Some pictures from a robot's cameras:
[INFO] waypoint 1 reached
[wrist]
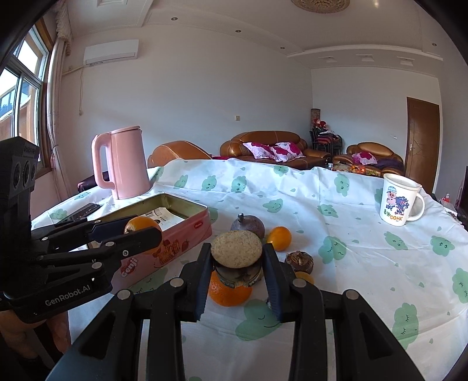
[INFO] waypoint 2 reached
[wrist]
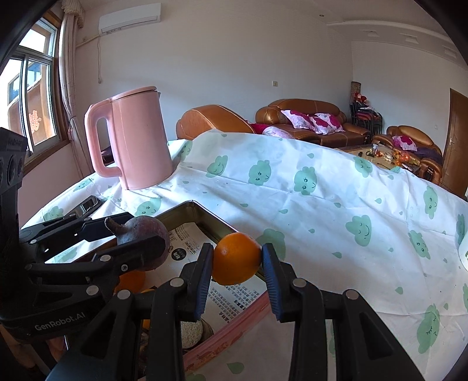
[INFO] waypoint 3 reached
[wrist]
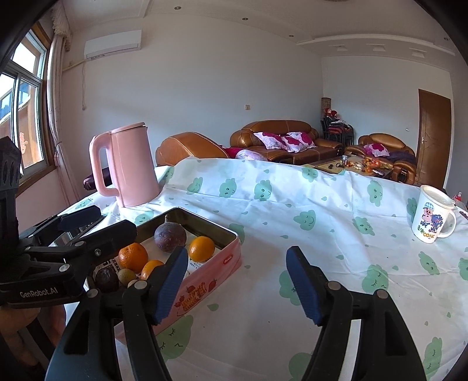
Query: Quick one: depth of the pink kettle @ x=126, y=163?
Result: roughly 39.2cm
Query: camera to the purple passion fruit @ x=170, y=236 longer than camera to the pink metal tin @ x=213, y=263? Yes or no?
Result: yes
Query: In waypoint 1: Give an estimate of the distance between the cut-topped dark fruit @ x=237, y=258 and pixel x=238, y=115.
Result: roughly 321.2cm
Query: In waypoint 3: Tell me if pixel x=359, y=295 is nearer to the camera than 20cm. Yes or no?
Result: yes
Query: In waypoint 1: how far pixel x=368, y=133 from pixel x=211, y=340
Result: roughly 453.9cm
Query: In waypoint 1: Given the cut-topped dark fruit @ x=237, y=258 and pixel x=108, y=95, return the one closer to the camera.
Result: the cut-topped dark fruit @ x=237, y=258
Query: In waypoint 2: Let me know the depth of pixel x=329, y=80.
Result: roughly 270.5cm
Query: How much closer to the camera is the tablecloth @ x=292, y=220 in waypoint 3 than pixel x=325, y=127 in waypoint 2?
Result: 194.1cm
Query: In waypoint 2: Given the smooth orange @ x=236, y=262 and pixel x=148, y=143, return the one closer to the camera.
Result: the smooth orange @ x=236, y=262
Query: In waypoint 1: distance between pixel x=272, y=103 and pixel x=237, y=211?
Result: roughly 360.6cm
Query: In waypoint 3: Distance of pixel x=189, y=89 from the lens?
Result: roughly 213.4cm
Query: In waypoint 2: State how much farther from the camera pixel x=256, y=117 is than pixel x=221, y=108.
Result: roughly 119.5cm
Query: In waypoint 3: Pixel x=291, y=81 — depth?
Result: roughly 303.7cm
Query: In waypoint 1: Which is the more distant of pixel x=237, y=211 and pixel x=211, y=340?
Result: pixel x=237, y=211
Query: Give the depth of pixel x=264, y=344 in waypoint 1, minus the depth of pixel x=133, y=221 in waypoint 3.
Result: -22.8cm
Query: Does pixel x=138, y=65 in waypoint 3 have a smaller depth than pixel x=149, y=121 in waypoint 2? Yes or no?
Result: no
